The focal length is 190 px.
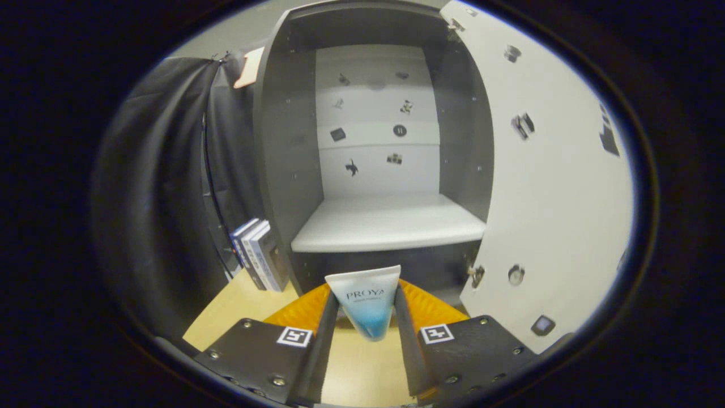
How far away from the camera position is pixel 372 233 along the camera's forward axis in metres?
0.305

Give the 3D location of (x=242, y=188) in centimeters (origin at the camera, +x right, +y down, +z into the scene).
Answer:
(-49.9, -10.6, 62.1)

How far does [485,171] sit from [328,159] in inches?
15.47

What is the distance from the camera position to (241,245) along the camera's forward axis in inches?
17.78

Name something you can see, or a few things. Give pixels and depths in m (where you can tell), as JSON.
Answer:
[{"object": "white back panel", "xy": [376, 119], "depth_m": 0.460}, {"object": "light wooden table", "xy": [237, 309], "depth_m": 0.420}, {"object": "white shelf", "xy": [391, 224], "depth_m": 0.337}, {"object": "peach-coloured tag", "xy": [249, 68]}, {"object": "dark cabinet", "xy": [283, 141], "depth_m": 0.264}, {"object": "tube", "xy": [369, 300], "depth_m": 0.121}]

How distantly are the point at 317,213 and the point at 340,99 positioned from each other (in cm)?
37.6

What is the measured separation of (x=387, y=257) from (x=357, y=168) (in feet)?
0.983

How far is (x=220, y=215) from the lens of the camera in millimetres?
639

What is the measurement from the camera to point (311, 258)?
0.369 m

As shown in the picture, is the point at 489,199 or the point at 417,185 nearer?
the point at 489,199

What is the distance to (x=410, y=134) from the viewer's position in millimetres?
474

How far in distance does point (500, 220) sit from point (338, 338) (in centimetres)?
47.1

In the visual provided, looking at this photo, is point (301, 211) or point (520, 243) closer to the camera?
point (520, 243)

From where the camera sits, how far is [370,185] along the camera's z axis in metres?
0.521

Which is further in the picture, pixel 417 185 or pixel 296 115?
pixel 417 185

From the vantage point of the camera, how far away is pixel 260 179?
0.715 feet

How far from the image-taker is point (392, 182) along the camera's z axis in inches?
20.43

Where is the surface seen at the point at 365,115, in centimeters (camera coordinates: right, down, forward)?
(-0.4, -30.8, 45.5)
